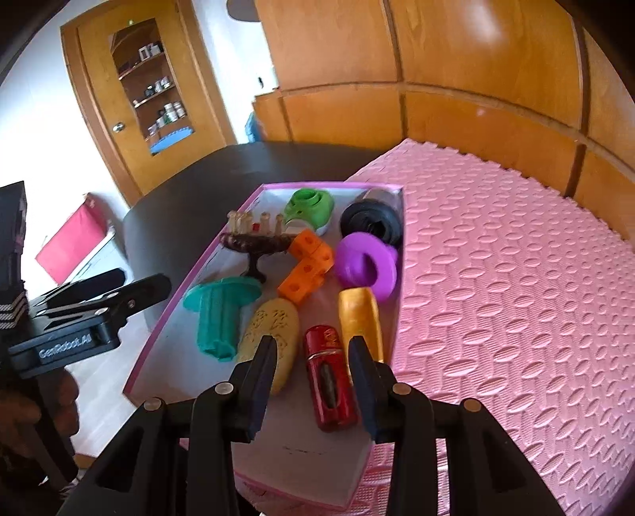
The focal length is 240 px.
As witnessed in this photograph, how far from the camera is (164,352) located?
0.185 m

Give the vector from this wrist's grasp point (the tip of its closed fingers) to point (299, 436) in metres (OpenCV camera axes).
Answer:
(-0.010, 0.069, 0.008)

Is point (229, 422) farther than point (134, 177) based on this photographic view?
No

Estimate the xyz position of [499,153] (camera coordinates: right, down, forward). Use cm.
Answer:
(35.9, -23.8, 31.9)

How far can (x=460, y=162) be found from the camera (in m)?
0.347

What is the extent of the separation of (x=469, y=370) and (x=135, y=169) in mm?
1976

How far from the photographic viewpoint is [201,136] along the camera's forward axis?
1557 mm

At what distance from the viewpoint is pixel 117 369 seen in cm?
92.3

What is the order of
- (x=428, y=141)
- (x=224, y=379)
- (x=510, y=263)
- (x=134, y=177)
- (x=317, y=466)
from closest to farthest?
(x=317, y=466) → (x=224, y=379) → (x=510, y=263) → (x=428, y=141) → (x=134, y=177)

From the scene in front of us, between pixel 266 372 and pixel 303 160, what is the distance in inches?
21.15

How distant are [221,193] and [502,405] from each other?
0.587 meters

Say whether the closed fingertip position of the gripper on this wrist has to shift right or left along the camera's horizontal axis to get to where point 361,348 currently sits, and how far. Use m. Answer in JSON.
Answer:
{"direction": "right", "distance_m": 0.020}

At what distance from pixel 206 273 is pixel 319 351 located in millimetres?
153

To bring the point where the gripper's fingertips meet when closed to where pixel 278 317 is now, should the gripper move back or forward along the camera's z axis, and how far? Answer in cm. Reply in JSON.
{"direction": "forward", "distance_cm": 4.1}

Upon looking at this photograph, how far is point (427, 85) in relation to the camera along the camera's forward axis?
12.95 inches

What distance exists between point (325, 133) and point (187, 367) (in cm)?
65.0

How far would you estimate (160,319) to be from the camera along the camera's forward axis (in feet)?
0.624

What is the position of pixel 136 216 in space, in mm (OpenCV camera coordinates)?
(-547, -190, 600)

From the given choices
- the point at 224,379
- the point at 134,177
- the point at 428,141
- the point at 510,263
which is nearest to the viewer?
the point at 224,379

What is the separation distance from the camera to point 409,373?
156 mm

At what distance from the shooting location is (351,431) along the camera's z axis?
135 mm

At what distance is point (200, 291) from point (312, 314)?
0.317ft

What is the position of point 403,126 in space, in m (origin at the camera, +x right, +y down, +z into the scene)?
(0.198, -0.331, 0.435)

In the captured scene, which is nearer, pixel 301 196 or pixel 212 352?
pixel 212 352

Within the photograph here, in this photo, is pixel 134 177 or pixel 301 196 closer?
pixel 301 196

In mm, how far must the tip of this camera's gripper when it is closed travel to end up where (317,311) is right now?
72

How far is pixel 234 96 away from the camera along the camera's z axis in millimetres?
1402
